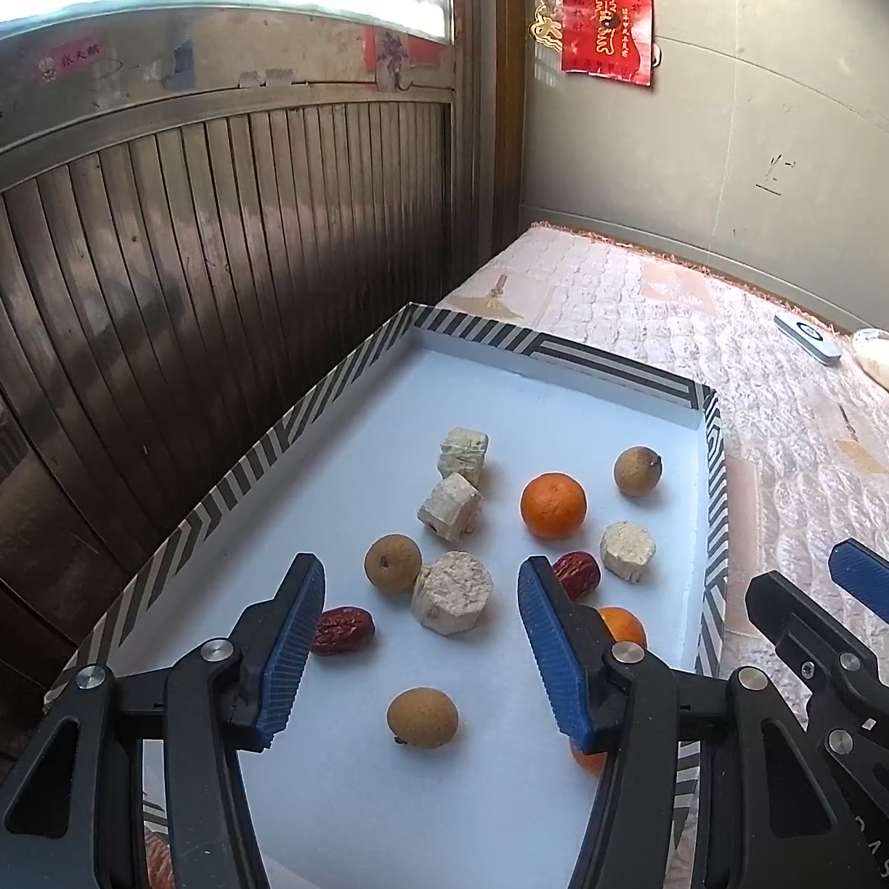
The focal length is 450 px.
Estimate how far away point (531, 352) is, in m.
0.289
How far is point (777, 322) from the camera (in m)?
0.401
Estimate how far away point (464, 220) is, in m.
0.645
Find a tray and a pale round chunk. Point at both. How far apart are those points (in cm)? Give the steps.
Tray: pixel (374, 832), depth ≈ 11.8 cm
Pale round chunk: pixel (451, 593), depth ≈ 16.9 cm
Offset in the image plane ≈ 8.6 cm
Depth offset = 16.9 - 11.8 = 5.1 cm
Straight-line distance = √(offset in the image plane² + depth offset²) = √(8.6² + 5.1²) = 10.0 cm
